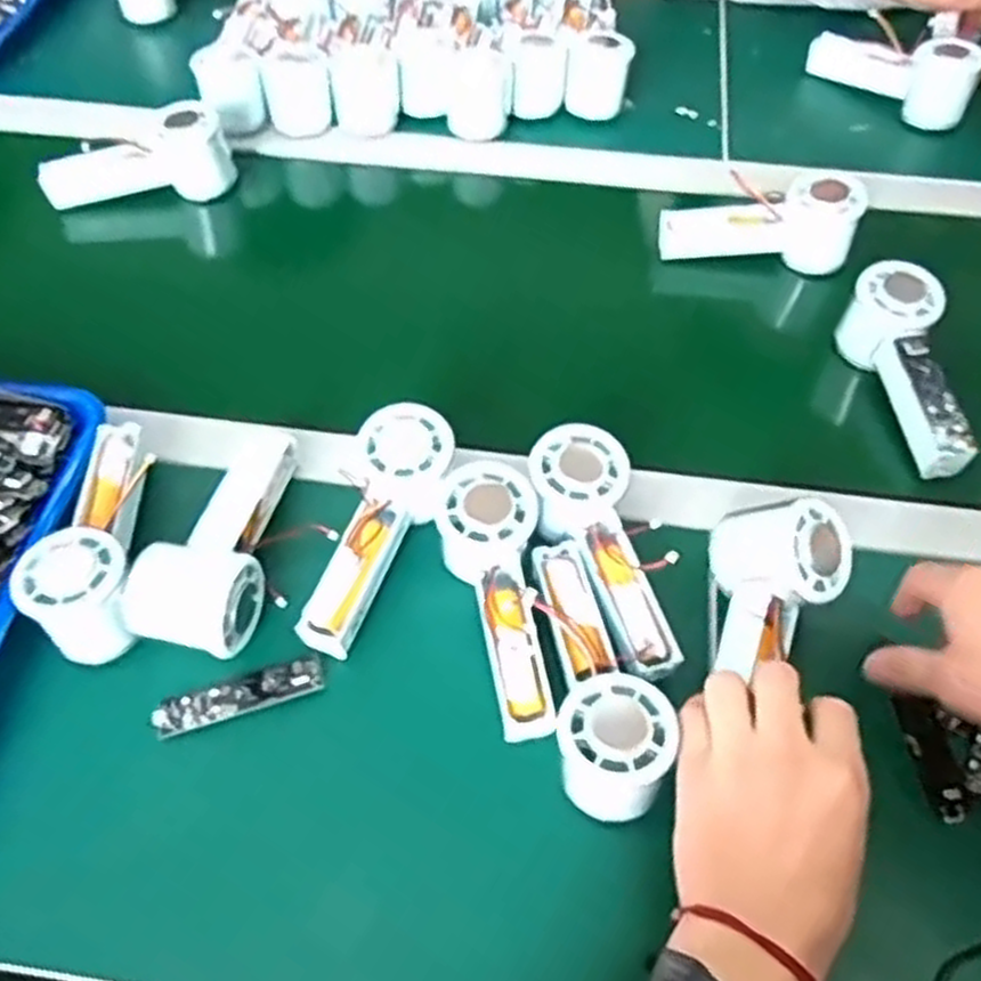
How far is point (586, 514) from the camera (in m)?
0.496
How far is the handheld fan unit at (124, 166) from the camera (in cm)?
73.1
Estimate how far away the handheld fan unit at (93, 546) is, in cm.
52.1
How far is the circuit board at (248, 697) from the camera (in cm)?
49.0
